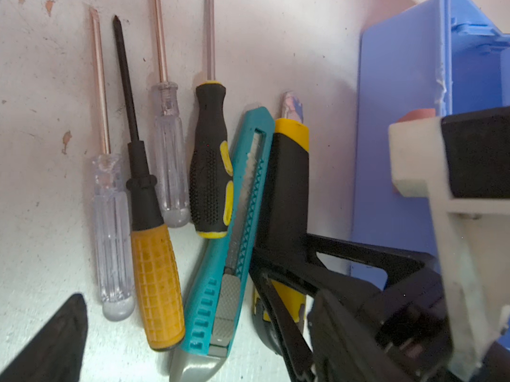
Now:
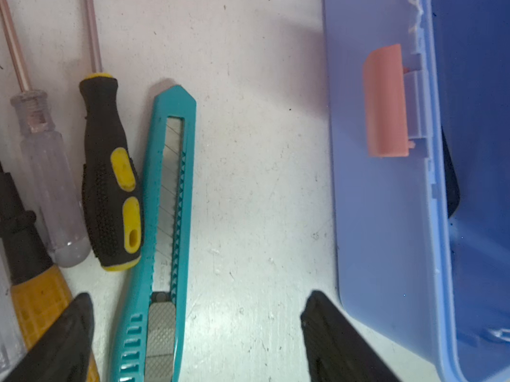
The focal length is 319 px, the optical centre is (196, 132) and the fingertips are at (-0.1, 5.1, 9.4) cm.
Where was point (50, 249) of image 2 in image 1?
[162, 210]
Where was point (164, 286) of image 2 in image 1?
[233, 263]
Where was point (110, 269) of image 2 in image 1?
[205, 235]
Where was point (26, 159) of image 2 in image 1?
[159, 133]
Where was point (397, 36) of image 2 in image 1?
[424, 104]
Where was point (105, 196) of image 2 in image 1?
[215, 175]
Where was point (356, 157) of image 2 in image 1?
[378, 194]
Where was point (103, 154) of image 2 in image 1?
[215, 143]
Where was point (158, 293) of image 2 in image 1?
[228, 268]
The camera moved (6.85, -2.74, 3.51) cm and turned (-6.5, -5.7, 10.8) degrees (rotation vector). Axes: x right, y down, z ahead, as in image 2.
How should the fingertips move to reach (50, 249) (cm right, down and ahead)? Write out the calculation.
Match in image 1: (162, 210)
Lens distortion: small
Corrected for the turn = (162, 210) rotated by (6.5, 5.7, -10.8) degrees = (206, 174)
Parallax in x = 206 − 50 = 156 px
Pixels from centre = 206 − 196 = 10 px
Depth = (focal length × move right − pixels from centre × move ahead) ÷ parallax = (319 × 6.85 − 10 × 3.51) ÷ 156 = (2185.15 − 35.1) ÷ 156 = 2150.05 ÷ 156 = 13.8 cm
Right of the camera ≈ -6.4 cm
Down from the camera ≈ 4.8 cm
From the fingertips = (right, down, depth) − fingertips = (-6.4, 4.8, 13.8) − (-0.1, 5.1, 9.4) = (-6.3, -0.3, 4.4) cm
Would the fingertips close on that exact spot? no
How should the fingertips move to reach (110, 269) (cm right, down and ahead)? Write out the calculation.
Match in image 1: (205, 235)
Lens distortion: small
Corrected for the turn = (205, 235) rotated by (6.5, 5.7, -10.8) degrees = (252, 191)
Parallax in x = 252 − 110 = 142 px
Pixels from centre = 252 − 196 = 56 px
Depth = (focal length × move right − pixels from centre × move ahead) ÷ parallax = (319 × 6.85 − 56 × 3.51) ÷ 142 = (2185.15 − 196.56) ÷ 142 = 1988.59 ÷ 142 = 14.0 cm
Right of the camera ≈ -3.8 cm
Down from the camera ≈ 5.6 cm
From the fingertips = (right, down, depth) − fingertips = (-3.8, 5.6, 14.0) − (-0.1, 5.1, 9.4) = (-3.7, 0.5, 4.6) cm
Would the fingertips close on that exact spot? no
